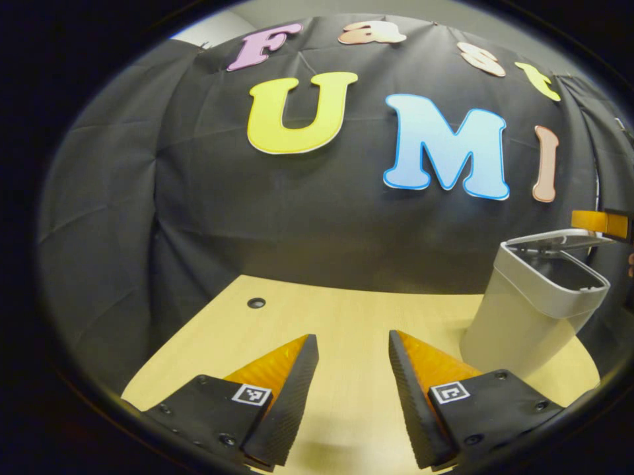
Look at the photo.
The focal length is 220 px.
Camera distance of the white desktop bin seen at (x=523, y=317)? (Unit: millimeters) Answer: The white desktop bin seen at (x=523, y=317) appears at a camera distance of 186 millimeters.
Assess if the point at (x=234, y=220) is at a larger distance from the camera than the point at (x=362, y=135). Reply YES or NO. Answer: YES
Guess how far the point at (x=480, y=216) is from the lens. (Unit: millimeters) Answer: Along the camera's viewing axis, the point at (x=480, y=216) is 493 millimeters out.
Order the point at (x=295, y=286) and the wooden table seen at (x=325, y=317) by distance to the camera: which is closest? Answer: Weighing the point at (x=295, y=286) against the wooden table seen at (x=325, y=317) for camera distance, the nearer is the wooden table seen at (x=325, y=317).
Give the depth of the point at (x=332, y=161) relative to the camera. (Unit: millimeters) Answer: From where the picture was taken, the point at (x=332, y=161) is about 561 millimeters away.
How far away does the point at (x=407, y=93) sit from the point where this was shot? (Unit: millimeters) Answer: The distance between the camera and the point at (x=407, y=93) comes out to 436 millimeters.
